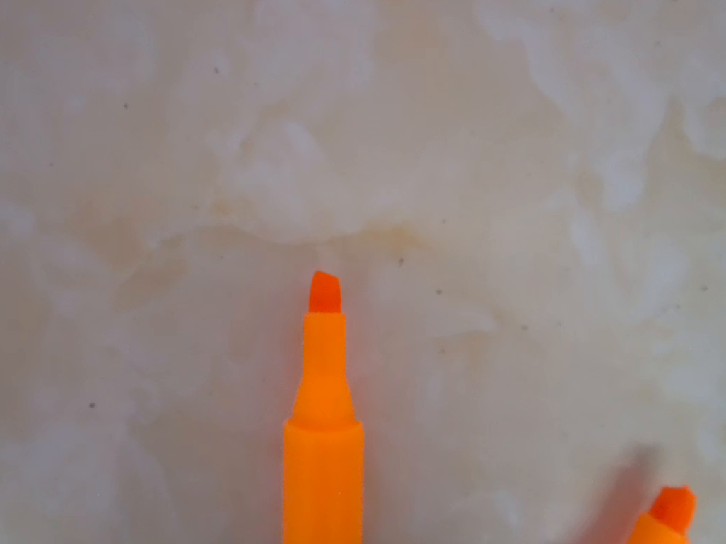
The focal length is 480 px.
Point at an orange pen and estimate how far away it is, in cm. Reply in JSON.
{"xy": [323, 432], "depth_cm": 8.3}
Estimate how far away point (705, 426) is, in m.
0.093
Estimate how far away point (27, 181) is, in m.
0.096
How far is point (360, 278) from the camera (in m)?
0.094
